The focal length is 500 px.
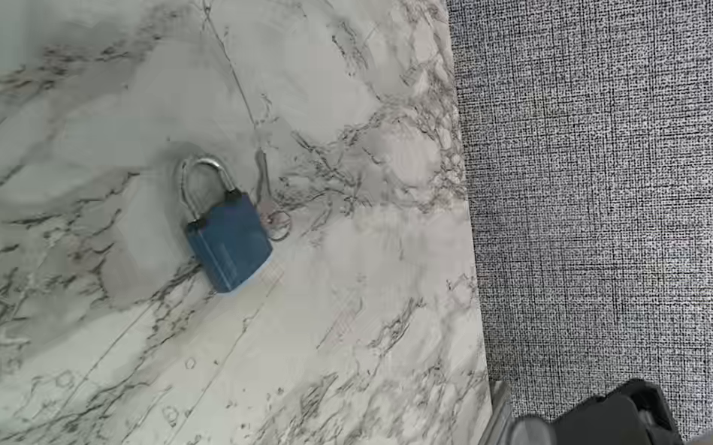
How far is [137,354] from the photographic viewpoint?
0.846 ft

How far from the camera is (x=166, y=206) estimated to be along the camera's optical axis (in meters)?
0.271

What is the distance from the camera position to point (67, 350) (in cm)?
23.6

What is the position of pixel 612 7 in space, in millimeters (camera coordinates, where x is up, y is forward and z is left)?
(239, 534, -297)

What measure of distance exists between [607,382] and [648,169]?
0.284 m

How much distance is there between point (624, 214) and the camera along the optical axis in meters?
0.573

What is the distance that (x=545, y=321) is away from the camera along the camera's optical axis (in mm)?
657

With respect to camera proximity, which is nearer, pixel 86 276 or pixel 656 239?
pixel 86 276

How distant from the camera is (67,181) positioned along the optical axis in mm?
238

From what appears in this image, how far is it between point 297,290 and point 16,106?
163 mm

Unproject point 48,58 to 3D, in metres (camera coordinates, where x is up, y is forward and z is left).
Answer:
(0.057, 0.234, 0.107)

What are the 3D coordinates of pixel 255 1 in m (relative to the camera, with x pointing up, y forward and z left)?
(0.119, 0.323, 0.052)

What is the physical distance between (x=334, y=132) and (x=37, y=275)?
197 millimetres

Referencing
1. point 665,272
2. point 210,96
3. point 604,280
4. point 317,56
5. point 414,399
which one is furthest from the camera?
point 604,280

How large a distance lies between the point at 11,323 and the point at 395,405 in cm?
28.7

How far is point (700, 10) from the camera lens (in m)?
0.484

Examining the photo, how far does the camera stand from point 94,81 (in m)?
0.248

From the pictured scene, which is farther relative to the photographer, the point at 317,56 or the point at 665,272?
the point at 665,272

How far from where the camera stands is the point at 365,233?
41.2 centimetres

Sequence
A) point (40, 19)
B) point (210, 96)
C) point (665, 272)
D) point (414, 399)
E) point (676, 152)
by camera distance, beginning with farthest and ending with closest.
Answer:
point (665, 272), point (676, 152), point (414, 399), point (210, 96), point (40, 19)

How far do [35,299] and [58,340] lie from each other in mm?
17

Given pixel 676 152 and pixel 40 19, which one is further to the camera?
pixel 676 152

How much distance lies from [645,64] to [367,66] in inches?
13.56
